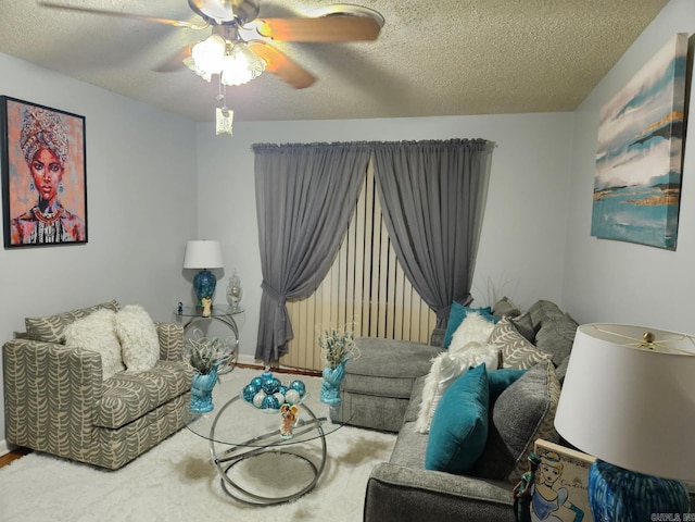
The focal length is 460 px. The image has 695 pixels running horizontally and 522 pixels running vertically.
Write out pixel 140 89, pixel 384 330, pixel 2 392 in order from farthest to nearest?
pixel 384 330, pixel 140 89, pixel 2 392

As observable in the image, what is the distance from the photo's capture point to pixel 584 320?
3.09 m

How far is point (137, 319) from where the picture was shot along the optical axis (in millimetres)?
3250

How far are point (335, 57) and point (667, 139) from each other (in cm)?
175

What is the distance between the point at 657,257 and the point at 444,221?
2255 millimetres

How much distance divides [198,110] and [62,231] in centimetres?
162

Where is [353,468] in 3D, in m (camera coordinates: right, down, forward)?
(0.04, 1.25, 2.76)

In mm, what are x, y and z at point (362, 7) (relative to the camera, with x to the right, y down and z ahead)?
(64, -1100, 1986)

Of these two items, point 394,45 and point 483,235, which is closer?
point 394,45

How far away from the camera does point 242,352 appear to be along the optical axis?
4.88 metres

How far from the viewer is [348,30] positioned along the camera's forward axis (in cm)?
197

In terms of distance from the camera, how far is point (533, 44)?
7.99ft

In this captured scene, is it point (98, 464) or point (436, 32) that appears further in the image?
point (98, 464)

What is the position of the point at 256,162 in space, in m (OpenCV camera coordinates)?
(-0.90, -0.98, 4.57)

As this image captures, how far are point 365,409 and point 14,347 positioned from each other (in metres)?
2.28

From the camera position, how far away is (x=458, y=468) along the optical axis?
1.70 metres

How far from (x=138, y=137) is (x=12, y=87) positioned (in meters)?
1.12

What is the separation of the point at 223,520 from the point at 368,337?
6.54 feet

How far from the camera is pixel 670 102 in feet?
5.70

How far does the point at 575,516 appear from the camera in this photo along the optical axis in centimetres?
141

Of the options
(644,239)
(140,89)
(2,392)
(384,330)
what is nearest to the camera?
(644,239)

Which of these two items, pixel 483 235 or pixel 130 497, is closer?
pixel 130 497

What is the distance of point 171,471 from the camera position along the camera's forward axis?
2689mm
